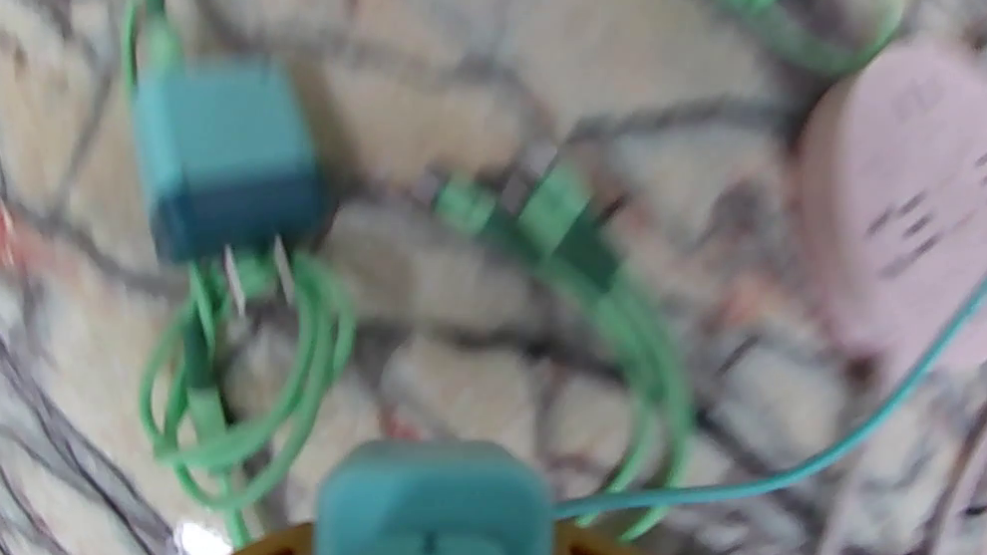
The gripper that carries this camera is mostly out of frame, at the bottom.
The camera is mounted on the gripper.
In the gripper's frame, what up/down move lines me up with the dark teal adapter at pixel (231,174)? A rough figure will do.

3 cm up

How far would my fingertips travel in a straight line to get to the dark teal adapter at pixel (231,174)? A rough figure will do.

9 cm

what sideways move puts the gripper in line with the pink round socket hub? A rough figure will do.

15 cm to the right

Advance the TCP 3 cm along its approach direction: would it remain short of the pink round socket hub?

yes

